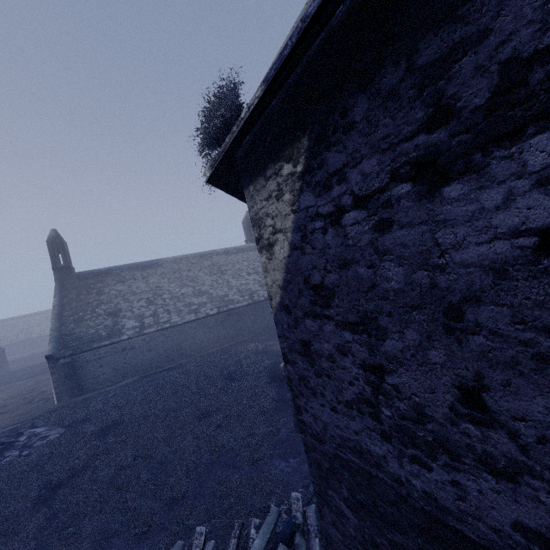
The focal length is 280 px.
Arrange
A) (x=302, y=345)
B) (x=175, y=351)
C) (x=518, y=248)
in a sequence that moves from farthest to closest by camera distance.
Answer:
(x=175, y=351)
(x=302, y=345)
(x=518, y=248)

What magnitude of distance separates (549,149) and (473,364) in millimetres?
1520

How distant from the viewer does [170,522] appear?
614cm

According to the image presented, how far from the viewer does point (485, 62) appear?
1.70m

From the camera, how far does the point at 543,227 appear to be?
64.2 inches

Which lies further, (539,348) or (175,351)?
(175,351)

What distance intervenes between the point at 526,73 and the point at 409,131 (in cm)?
72

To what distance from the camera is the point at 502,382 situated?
6.53ft

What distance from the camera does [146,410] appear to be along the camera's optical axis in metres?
12.4

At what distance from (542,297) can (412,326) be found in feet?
3.18

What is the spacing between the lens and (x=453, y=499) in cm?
255

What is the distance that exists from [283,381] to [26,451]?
11.5 metres

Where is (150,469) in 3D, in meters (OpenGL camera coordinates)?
(-3.91, -6.12, -8.65)

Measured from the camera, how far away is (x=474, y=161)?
1.86 metres

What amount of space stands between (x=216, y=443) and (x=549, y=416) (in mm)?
9272

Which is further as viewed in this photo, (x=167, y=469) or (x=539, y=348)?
(x=167, y=469)

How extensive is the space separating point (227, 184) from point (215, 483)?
23.3 feet

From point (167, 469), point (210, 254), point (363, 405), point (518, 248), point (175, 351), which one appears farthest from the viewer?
point (210, 254)

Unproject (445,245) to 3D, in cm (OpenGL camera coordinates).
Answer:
(132, 23, -213)

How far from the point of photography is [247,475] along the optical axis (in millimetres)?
6840

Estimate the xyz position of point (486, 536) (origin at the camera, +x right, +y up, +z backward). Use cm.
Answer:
(182, -224, -236)

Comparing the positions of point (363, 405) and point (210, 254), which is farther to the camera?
point (210, 254)

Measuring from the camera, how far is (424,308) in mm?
2391
